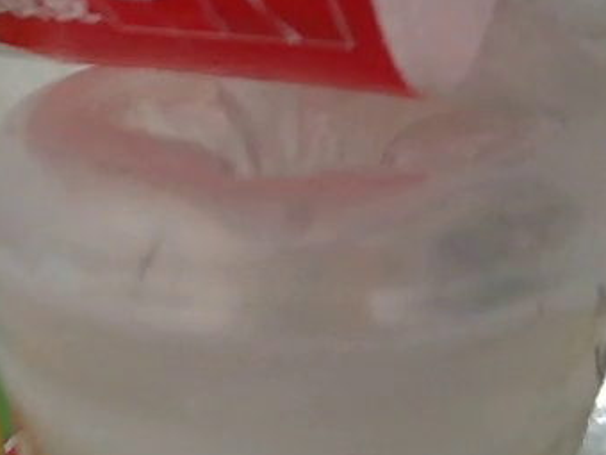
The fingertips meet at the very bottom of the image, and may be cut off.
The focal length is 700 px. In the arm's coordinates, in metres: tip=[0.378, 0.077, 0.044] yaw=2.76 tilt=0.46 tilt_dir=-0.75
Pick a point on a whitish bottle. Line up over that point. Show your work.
Whitish bottle: pixel (309, 277)
Going straight down, the gripper lands at: (360, 365)
Offset right in the image ≈ -0.009 m
Offset up in the image ≈ 0.012 m
Image right, in the arm's axes = (cos(yaw), sin(yaw)) = (cos(2.76), sin(2.76)) = (-0.928, 0.372)
Image up, in the arm's axes = (-sin(yaw), cos(yaw)) = (-0.372, -0.928)
Move = offset right * image right + offset up * image up = -0.009 * (-0.928, 0.372) + 0.012 * (-0.372, -0.928) = (0.004, -0.014) m
Target = tip + move = (0.378, 0.077) + (0.004, -0.014) = (0.382, 0.063) m
Distance to move = sqrt(0.004^2 + (-0.014)^2) = 0.015 m
Already lined up (within 0.02 m)? 0.015 < 0.02, so yes
